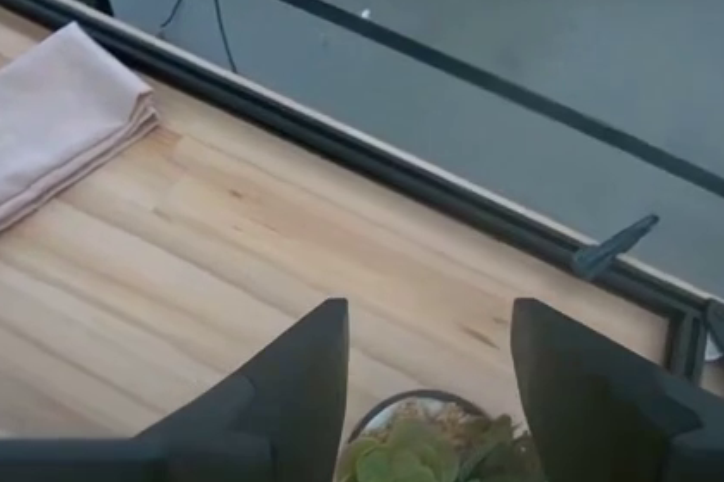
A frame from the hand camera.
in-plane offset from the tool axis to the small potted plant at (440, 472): Right by 1 inch, down by 7 inches
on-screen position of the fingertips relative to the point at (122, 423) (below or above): Above
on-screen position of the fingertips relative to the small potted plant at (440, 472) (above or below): Above
